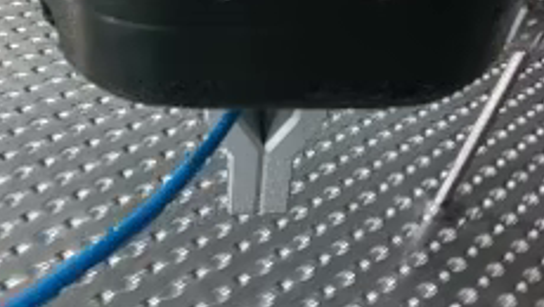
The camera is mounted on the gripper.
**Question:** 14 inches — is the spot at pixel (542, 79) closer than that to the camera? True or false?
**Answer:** False.

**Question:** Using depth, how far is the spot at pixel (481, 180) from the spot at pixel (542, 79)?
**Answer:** 6.2 inches.

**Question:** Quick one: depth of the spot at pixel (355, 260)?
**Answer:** 13.9 inches.

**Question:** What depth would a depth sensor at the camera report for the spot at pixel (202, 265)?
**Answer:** 12.8 inches.

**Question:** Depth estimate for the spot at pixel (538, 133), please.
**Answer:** 19.2 inches.

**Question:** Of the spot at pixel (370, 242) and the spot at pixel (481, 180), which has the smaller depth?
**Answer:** The spot at pixel (370, 242).

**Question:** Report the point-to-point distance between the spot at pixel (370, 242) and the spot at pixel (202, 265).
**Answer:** 3.5 inches.

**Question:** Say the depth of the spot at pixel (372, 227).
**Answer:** 14.9 inches.

